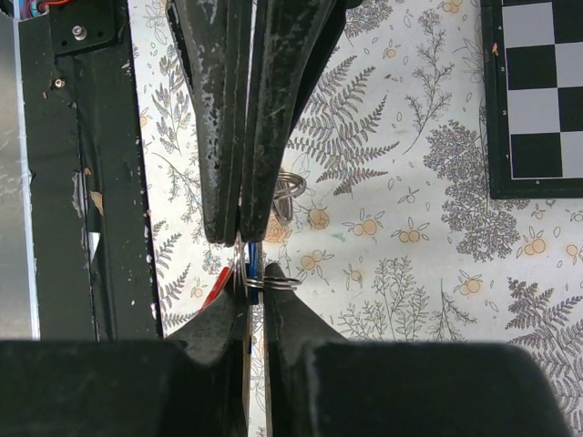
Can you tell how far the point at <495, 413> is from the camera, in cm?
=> 3.1
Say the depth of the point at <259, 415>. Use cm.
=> 33.3
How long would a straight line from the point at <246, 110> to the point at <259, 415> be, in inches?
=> 12.5
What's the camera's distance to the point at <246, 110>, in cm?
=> 8.1
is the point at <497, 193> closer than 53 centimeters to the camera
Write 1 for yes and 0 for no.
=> 1
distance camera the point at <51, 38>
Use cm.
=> 38.5
